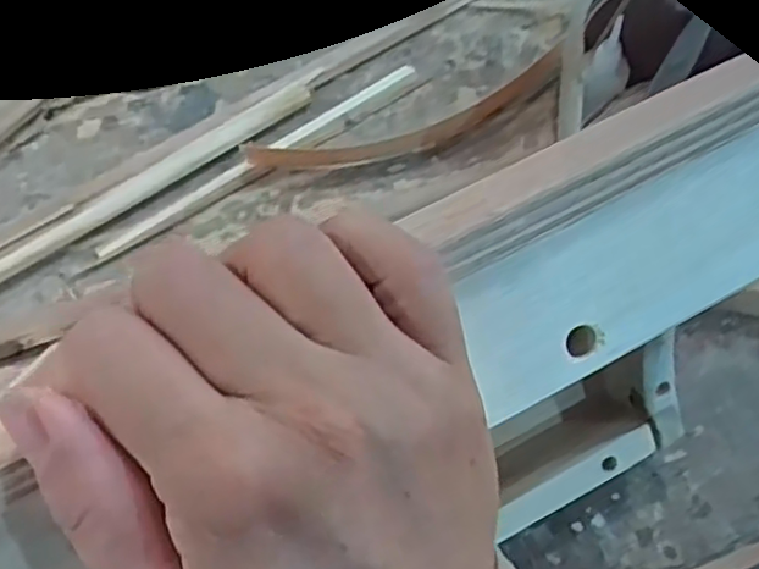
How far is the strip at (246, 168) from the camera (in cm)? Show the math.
Opposite edges: (96, 256), (416, 71)
Actual size ≈ 28.0 cm
Apparent size = √((416 − 96)² + (256 − 71)²) = 370 px
Focal length ≈ 780 px
Depth = focal length × actual size ÷ apparent size = 780 × 28.0 ÷ 370 = 59.0 cm
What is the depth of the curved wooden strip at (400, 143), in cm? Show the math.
Opposite edges: (251, 163), (561, 61)
Actual size ≈ 24.4 cm
Apparent size = √((561 − 251)² + (163 − 61)²) = 326 px
Depth = focal length × actual size ÷ apparent size = 780 × 24.4 ÷ 326 = 58.4 cm
